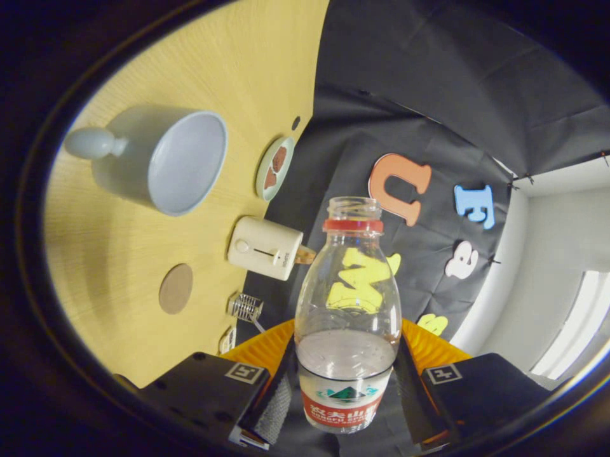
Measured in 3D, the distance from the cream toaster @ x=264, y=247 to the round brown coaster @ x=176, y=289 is 22.3 cm.
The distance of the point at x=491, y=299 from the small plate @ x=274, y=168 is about 180.7 cm.
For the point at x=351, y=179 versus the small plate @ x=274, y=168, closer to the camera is the small plate @ x=274, y=168.
